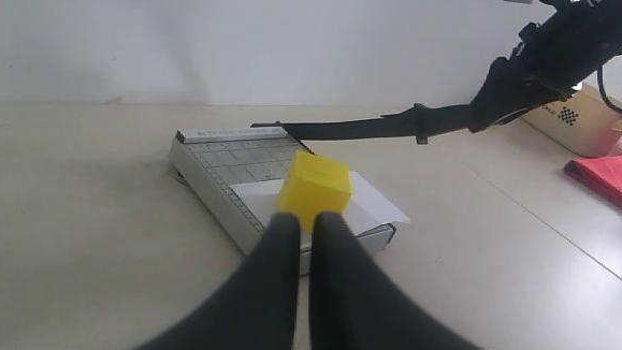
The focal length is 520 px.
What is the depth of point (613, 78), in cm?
160.0
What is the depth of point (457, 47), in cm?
113.5
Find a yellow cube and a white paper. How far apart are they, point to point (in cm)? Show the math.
Yellow cube: at (316, 188), depth ≈ 51.8 cm
White paper: at (371, 209), depth ≈ 62.3 cm
Gap in the image plane ≈ 7.8 cm
Depth gap = 62.3 - 51.8 = 10.5 cm
Total distance = √(gap in the image plane² + depth gap²) = √(7.8² + 10.5²) = 13.1 cm
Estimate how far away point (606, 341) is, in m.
0.625
